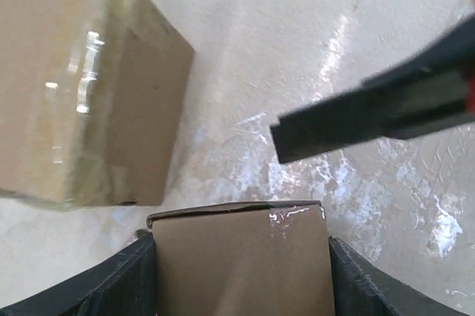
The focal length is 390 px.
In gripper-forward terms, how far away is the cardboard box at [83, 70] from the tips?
Approximately 67 millimetres
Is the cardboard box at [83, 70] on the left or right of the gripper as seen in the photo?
Left
